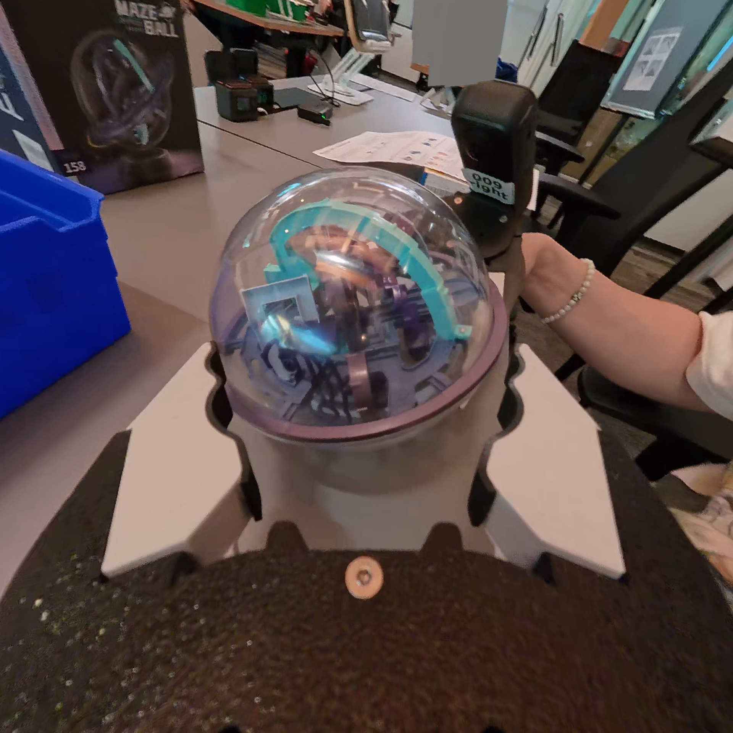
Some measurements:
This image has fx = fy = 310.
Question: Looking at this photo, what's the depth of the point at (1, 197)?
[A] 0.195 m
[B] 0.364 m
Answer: A

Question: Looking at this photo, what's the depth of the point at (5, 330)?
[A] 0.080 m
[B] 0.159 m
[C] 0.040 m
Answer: B

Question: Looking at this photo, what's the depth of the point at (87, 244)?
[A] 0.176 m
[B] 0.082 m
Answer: A

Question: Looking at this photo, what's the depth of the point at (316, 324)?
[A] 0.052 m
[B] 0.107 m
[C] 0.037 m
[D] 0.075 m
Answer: B

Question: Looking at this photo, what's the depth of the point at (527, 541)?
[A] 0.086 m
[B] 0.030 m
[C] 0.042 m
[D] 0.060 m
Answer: D

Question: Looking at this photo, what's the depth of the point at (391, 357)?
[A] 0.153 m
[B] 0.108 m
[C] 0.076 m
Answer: B

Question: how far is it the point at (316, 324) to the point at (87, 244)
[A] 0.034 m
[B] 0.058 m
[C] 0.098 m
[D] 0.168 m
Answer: D

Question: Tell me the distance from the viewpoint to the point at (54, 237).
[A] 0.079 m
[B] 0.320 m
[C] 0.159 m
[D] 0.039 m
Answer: C

